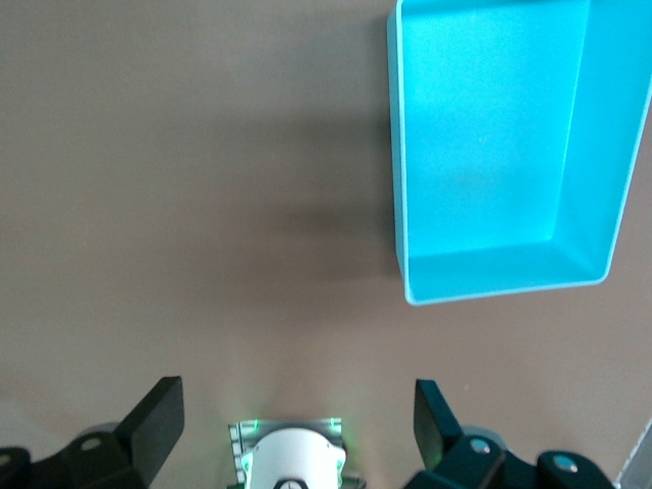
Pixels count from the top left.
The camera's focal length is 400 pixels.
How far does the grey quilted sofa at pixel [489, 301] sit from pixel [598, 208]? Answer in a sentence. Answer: This image doesn't seem to have a grey quilted sofa in it.
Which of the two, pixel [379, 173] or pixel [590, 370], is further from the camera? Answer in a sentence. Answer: Between pixel [379, 173] and pixel [590, 370], the object deeper in the scene is pixel [590, 370].
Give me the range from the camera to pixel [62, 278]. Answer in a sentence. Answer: In camera coordinates, pixel [62, 278] has a depth of 0.546 m.
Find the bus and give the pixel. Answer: I can't find the bus in this picture.
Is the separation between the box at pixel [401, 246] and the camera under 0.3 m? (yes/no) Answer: no
